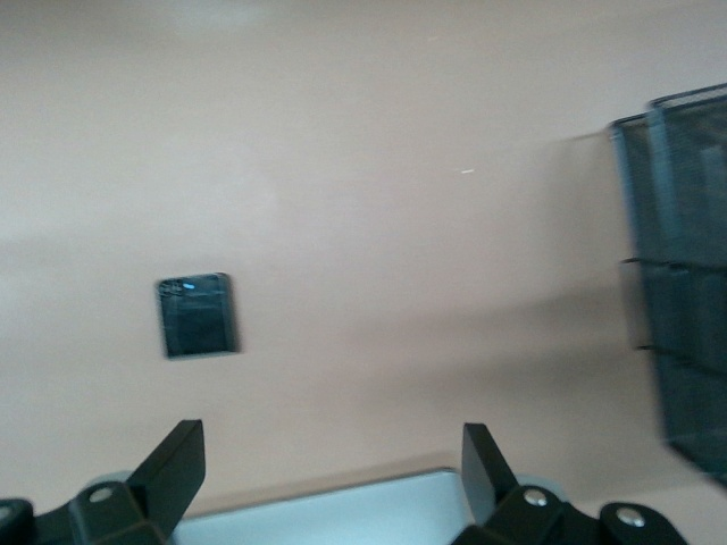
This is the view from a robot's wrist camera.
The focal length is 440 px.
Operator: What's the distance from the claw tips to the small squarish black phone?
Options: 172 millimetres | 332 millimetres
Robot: 332 millimetres
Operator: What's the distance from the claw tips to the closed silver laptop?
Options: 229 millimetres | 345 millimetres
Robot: 345 millimetres
